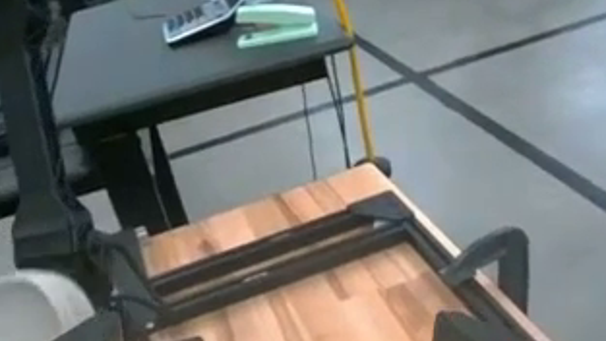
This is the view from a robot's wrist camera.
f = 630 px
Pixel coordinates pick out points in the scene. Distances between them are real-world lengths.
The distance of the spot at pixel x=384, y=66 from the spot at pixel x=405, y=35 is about 41.4 centimetres.
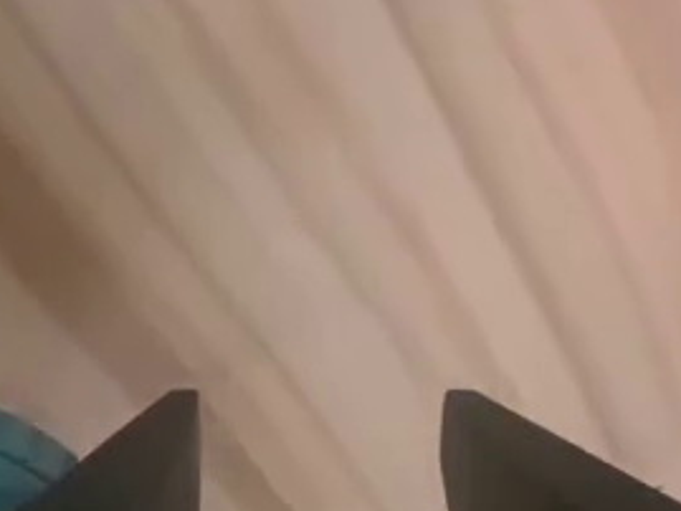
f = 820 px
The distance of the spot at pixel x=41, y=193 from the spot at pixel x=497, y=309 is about 16.0 centimetres.
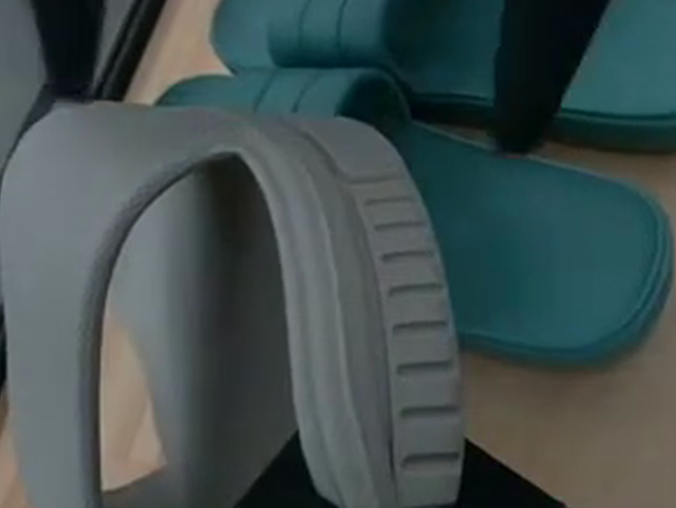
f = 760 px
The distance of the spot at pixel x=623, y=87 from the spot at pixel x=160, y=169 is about 25.4 centimetres.
